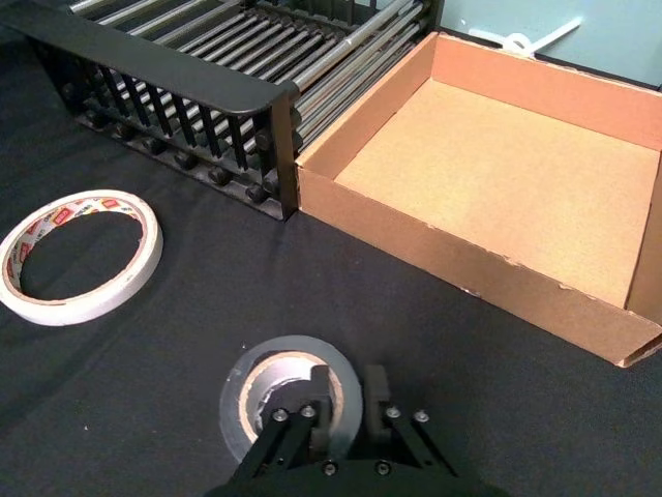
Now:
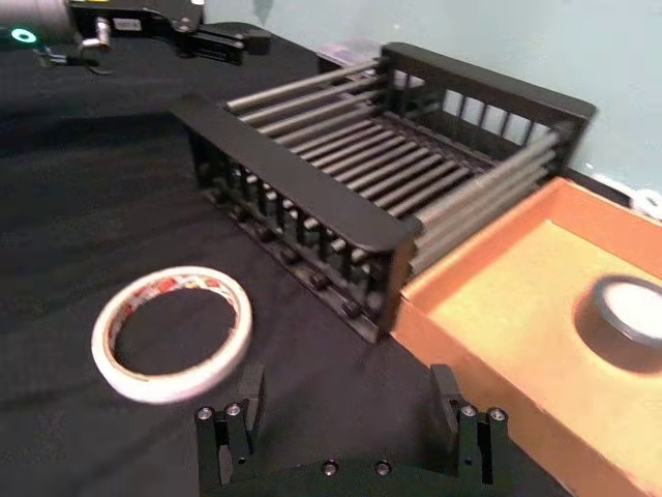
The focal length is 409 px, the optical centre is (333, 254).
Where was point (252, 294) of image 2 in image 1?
[155, 204]
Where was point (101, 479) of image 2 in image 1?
[44, 398]
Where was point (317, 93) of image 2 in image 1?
out of view
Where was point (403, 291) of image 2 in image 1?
[298, 160]
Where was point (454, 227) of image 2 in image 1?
[336, 91]
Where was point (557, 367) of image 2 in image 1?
[451, 202]
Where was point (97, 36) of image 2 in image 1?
out of view
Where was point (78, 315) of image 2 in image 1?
out of view
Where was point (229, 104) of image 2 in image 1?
[73, 7]
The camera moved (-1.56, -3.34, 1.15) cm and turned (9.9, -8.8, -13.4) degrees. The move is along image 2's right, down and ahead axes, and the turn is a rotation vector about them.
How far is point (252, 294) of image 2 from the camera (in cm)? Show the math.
Same point in image 1: (155, 204)
Lens distortion: small
Corrected for the turn = (155, 204) rotated by (-9.9, 8.8, 13.4) degrees = (234, 245)
Parallax in y = 245 - 294 = -49 px
Pixels from centre = 245 - 254 = -9 px
Depth = (focal length * move down - pixels from centre * move ahead) / parallax = (409 * (-3.34) - (-9) * 1.15) / (-49) = (-1366.06 - (-10.35)) / (-49) = -1355.71 / (-49) = 27.7 cm
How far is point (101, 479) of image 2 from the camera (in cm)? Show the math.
Same point in image 1: (44, 398)
Lens distortion: small
Corrected for the turn = (44, 398) rotated by (-9.9, 8.8, 13.4) degrees = (84, 400)
Parallax in y = 400 - 479 = -79 px
Pixels from centre = 400 - 254 = 146 px
Depth = (focal length * move down - pixels from centre * move ahead) / parallax = (409 * (-3.34) - 146 * 1.15) / (-79) = (-1366.06 - 167.9) / (-79) = -1533.96 / (-79) = 19.4 cm
